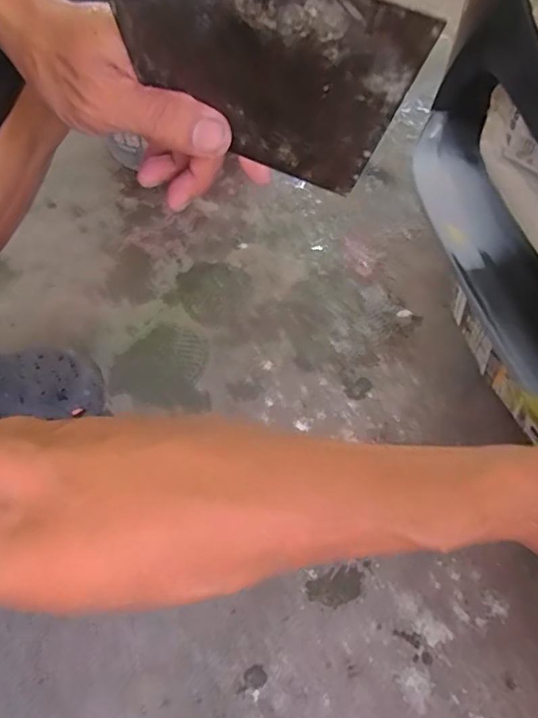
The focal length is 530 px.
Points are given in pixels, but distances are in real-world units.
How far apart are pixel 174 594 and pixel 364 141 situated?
0.697 ft

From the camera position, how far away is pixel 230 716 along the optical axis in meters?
0.43

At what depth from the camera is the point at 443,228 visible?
526 millimetres

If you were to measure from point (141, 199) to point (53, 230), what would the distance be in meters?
0.17

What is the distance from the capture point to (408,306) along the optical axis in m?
0.75

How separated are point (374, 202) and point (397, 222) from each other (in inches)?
2.43

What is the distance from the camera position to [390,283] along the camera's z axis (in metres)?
0.78

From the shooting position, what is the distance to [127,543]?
216 millimetres

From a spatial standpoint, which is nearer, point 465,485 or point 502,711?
point 465,485

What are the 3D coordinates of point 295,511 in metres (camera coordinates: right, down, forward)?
(0.011, 0.066, 0.230)

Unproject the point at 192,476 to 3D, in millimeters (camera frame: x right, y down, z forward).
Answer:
(-34, 52, 231)

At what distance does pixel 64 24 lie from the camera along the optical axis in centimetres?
25.1

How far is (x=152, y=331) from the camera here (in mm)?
726

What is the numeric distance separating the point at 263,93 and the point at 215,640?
0.44 m

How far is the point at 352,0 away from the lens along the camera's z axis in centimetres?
18.4

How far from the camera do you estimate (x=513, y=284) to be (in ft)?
1.50

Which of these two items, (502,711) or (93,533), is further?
(502,711)

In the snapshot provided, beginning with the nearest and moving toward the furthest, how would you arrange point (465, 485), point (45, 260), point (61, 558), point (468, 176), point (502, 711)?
1. point (61, 558)
2. point (465, 485)
3. point (502, 711)
4. point (468, 176)
5. point (45, 260)

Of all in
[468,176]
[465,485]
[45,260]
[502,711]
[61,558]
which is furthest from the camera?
[45,260]

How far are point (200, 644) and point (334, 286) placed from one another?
49.7cm

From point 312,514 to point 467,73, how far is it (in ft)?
1.91

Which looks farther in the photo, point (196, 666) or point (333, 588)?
point (333, 588)

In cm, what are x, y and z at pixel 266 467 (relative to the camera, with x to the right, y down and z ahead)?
(-0.1, 4.9, 24.1)
